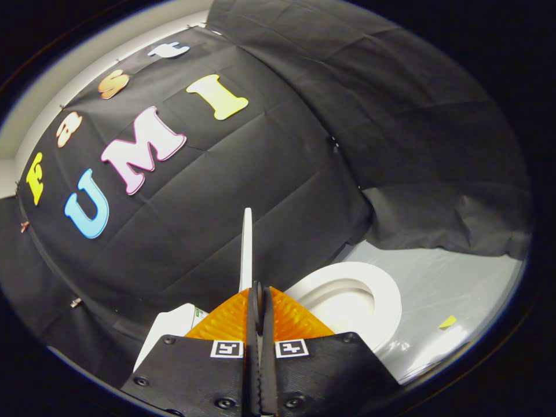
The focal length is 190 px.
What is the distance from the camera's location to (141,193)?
60.9cm

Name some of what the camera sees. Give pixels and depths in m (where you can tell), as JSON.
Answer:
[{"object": "small yellow scrap", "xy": [447, 322]}, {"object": "black cloth wall", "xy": [244, 174], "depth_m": 0.697}, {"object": "shiny grey floor", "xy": [456, 278]}, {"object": "white toilet seat", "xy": [387, 301]}, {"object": "white toilet lid", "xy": [247, 243]}]

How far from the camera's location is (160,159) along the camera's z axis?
614mm

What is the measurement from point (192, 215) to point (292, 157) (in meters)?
0.473

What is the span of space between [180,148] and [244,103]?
33.6 cm

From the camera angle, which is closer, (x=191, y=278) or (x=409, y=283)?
(x=409, y=283)

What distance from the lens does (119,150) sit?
56.1 cm

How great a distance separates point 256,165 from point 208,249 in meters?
0.418

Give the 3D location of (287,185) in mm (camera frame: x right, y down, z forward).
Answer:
(39, -104, 745)

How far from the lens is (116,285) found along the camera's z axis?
610 millimetres

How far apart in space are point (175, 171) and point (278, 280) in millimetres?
675

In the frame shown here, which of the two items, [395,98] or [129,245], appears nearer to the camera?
[395,98]

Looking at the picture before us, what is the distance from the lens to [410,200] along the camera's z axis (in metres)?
0.708

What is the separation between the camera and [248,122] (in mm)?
683

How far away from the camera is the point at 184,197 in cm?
65.1

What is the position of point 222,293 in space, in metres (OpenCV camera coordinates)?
(-0.238, 0.424, 0.725)

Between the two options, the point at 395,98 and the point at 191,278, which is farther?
the point at 191,278

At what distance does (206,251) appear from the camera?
68.9 centimetres
